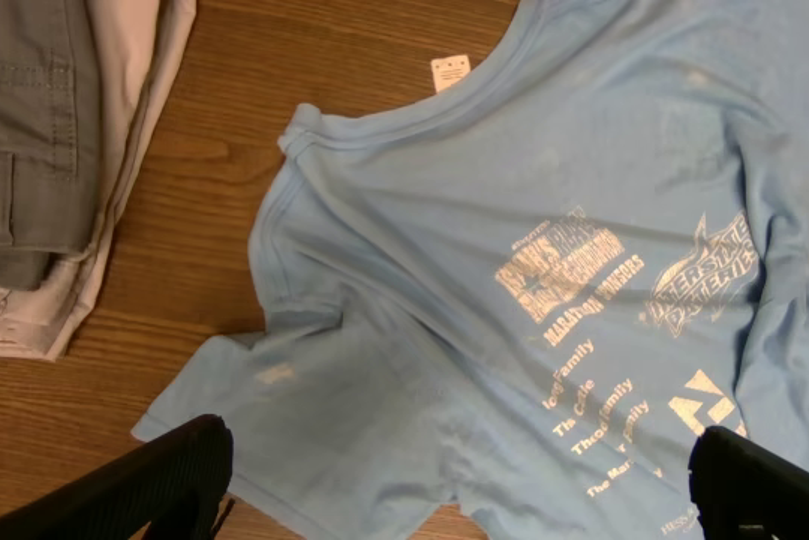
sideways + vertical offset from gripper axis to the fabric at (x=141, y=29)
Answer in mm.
To line the gripper up with the fabric at (x=141, y=29) in its own frame, it should move 188 mm to the left and 75 mm up.

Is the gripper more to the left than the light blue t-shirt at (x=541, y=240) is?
yes

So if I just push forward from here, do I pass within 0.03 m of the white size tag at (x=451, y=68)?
no

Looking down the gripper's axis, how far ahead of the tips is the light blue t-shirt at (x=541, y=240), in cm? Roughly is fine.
The light blue t-shirt at (x=541, y=240) is 25 cm ahead.

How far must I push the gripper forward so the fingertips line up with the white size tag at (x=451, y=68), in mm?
Still 291 mm.

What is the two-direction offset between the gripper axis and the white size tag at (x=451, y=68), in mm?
The alignment correction needed for the white size tag at (x=451, y=68) in the gripper frame is 9 mm to the left and 51 mm up.

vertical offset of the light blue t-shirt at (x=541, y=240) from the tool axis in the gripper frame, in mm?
The TCP, moving up or down in the gripper's own frame to center on the light blue t-shirt at (x=541, y=240), needs to go 60 mm down.

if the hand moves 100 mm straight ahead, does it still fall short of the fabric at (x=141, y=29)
yes

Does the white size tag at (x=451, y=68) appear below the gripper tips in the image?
No.

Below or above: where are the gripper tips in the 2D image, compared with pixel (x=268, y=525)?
The gripper tips appear above pixel (x=268, y=525) in the 2D image.

